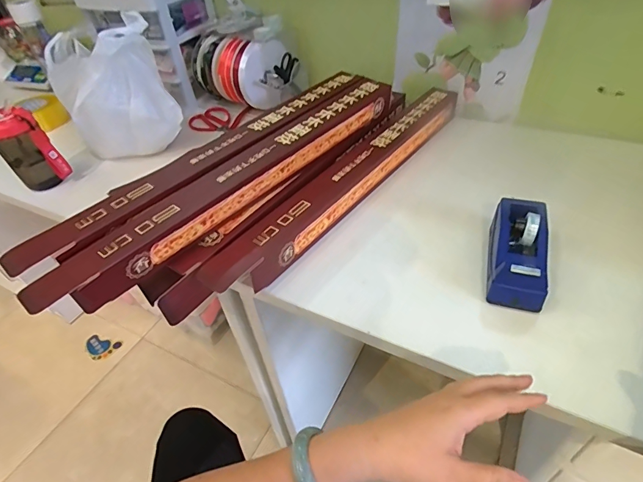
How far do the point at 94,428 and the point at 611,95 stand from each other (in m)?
1.61

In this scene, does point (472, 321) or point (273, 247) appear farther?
point (273, 247)

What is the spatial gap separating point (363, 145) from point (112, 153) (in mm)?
572

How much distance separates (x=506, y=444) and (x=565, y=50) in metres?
1.00

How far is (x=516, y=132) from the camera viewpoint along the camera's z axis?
0.84m

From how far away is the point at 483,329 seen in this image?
48.2 cm

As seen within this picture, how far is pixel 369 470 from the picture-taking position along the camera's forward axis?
1.002 ft

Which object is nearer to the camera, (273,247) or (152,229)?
(152,229)

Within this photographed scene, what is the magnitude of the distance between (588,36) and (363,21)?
17.19 inches

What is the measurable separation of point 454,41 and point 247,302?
26.25 inches

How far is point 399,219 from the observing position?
2.134ft

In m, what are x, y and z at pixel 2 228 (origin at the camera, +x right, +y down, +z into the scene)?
(-0.999, -0.039, 1.228)

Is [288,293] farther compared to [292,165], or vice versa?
[292,165]

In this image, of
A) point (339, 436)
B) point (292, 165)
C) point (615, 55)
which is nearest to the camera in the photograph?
point (339, 436)

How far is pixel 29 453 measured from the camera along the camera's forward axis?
1205 millimetres

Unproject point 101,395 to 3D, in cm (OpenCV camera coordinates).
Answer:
(-74.0, 52.2, 132.0)

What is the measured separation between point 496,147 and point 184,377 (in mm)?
1176

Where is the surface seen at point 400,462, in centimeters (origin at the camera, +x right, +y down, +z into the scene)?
(6.1, 17.1, 30.2)

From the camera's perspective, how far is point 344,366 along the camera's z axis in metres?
1.13

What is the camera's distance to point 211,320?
4.585 ft

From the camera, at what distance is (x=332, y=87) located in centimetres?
77.2

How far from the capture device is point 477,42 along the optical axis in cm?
78.5

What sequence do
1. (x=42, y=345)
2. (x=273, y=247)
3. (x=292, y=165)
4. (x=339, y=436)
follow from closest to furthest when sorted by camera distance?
(x=339, y=436) → (x=273, y=247) → (x=292, y=165) → (x=42, y=345)
